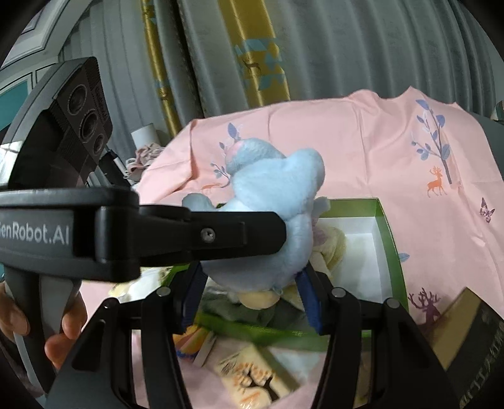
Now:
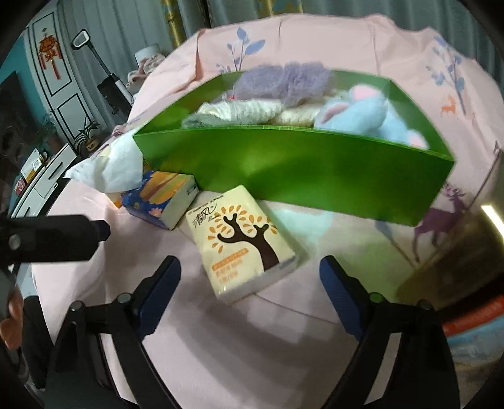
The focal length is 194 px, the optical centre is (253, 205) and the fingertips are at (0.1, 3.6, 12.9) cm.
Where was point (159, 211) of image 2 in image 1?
[192, 359]
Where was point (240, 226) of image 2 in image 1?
[254, 378]
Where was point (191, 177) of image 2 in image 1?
[211, 332]
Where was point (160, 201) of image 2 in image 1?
[191, 352]
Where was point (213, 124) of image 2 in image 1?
[228, 316]
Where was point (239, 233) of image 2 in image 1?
[254, 383]
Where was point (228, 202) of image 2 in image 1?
[244, 359]
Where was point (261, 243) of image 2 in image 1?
[268, 389]
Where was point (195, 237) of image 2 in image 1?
[224, 382]
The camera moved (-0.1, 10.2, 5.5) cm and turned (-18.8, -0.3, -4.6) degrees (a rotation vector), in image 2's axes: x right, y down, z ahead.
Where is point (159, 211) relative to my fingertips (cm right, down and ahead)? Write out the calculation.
In image 1: (192, 359)
Lens distortion: too large to triangulate
Depth ~ 14.6 cm
Right of the camera ~ -7.7 cm
Down from the camera ~ 0.5 cm
Offset = (right, down, depth) - fingertips = (-7.7, 0.5, 14.6) - (0.1, 3.6, 12.9) = (-7.8, -3.1, 1.7) cm
Would the fingertips close on that exact spot? no
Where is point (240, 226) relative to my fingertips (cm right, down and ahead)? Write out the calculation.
In image 1: (254, 378)
Lens distortion: too large to triangulate
Depth ~ 12.1 cm
Right of the camera = (x - centre x) * depth / focal length = (240 - 253) * 12.1 / 194 = -0.8 cm
Down from the camera = (y - centre y) * depth / focal length = (226 - 205) * 12.1 / 194 = 1.3 cm
Offset = (right, down, depth) - fingertips = (-0.8, 1.3, 12.1) - (0.1, 3.6, 12.9) = (-0.9, -2.3, -0.8) cm
Would the fingertips close on that exact spot? no
